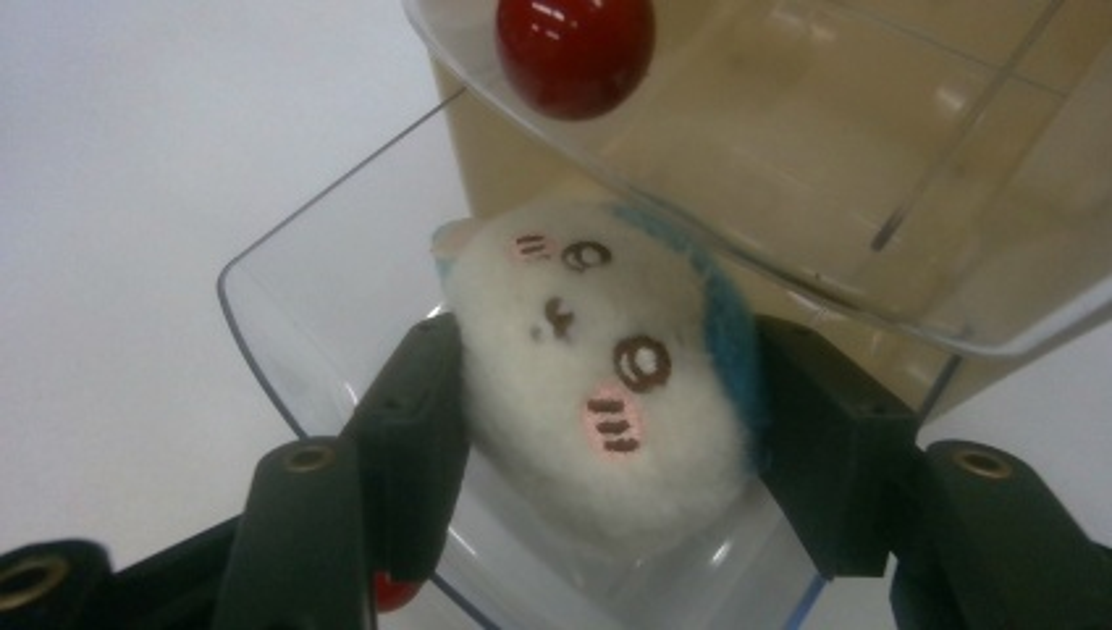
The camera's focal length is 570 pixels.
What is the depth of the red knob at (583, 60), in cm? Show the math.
Actual size ~ 1.6 cm
Edge pixels: (502, 60), (649, 60)
Size in the image = 649 - 502 = 147 px
Distance = focal length * actual size / size in the image = 570 * 1.6 / 147 = 6.2 cm
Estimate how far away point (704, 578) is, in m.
0.162
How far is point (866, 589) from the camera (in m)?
0.159
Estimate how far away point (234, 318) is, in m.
0.204
